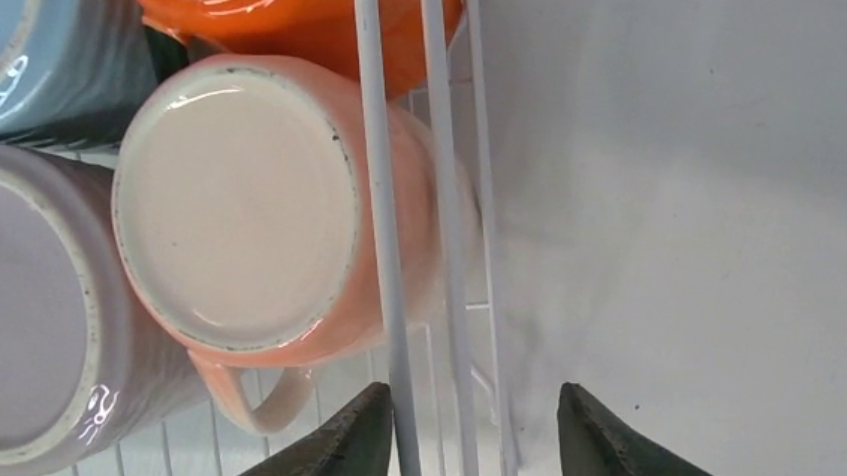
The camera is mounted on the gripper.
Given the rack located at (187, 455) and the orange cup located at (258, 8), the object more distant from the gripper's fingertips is the rack.
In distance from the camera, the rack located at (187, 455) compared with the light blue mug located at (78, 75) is farther.
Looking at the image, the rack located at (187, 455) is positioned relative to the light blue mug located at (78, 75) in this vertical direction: down.
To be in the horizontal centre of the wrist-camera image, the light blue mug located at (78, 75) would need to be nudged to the right.
